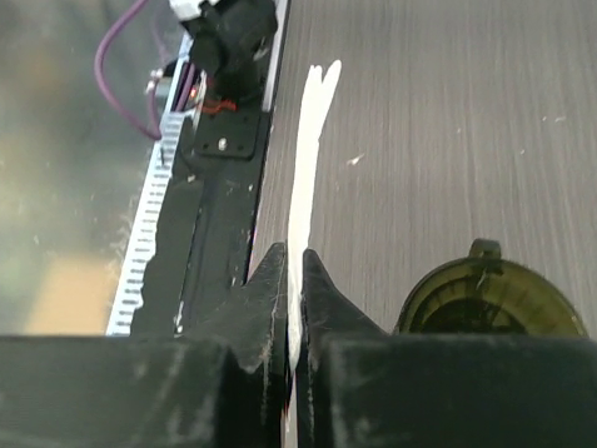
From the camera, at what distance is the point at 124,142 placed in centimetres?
56.8

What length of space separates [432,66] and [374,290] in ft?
0.955

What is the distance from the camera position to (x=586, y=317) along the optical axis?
1.547ft

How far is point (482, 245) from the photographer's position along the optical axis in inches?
11.82

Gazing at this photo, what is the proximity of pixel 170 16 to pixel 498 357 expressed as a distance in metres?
0.696

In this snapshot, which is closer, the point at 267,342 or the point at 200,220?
the point at 267,342

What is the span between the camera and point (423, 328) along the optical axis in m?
0.306

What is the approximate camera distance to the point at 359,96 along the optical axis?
0.578m

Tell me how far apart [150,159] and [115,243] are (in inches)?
4.10

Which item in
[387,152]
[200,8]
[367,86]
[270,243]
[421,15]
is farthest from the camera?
[421,15]

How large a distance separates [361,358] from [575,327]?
0.923 ft

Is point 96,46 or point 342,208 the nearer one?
point 342,208

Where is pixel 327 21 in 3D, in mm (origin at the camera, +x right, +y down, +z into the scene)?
(38, -264, 625)

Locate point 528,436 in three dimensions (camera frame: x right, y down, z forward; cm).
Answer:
(1.4, 1.3, 3.1)

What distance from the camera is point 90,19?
2.115 ft

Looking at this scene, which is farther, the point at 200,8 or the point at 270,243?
the point at 270,243

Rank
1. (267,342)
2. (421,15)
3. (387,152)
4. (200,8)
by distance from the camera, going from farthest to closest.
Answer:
(421,15) → (387,152) → (200,8) → (267,342)

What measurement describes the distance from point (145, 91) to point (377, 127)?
0.936 feet

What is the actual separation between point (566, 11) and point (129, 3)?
1.904ft

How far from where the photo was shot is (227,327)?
0.086 meters

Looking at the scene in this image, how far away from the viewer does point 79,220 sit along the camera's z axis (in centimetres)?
53.3

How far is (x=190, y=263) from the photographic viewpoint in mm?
510

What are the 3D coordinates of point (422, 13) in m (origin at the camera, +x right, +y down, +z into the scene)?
(0.162, -0.276, 0.624)
